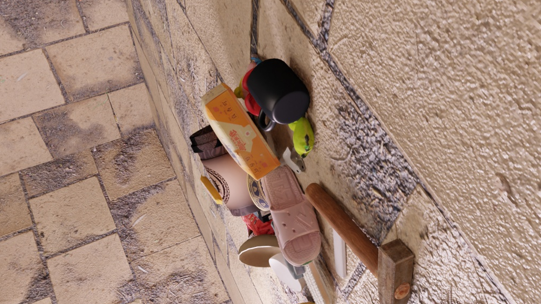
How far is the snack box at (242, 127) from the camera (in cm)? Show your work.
Edges: (208, 91), (266, 175)
True span ≈ 22.0 cm
Span in pixels = sqrt((266 - 208)^2 + (175 - 91)^2) = 102 px
Focal length ≈ 490 px
Distance from the camera = focal length * true span / span in pixels = 490 * 22.0 / 102 = 105.7 cm
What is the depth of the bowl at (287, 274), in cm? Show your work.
Edges: (270, 257), (303, 287)
True span ≈ 11.6 cm
Span in pixels = sqrt((303 - 270)^2 + (287 - 257)^2) = 45 px
Distance from the camera = focal length * true span / span in pixels = 490 * 11.6 / 45 = 126.3 cm
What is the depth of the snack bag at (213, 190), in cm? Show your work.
Edges: (202, 175), (221, 204)
True span ≈ 8.7 cm
Span in pixels = sqrt((221 - 202)^2 + (204 - 175)^2) = 35 px
Distance from the camera = focal length * true span / span in pixels = 490 * 8.7 / 35 = 121.8 cm
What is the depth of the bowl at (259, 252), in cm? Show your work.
Edges: (238, 250), (280, 250)
True span ≈ 11.4 cm
Span in pixels = 280 - 238 = 42 px
Distance from the camera = focal length * true span / span in pixels = 490 * 11.4 / 42 = 133.0 cm
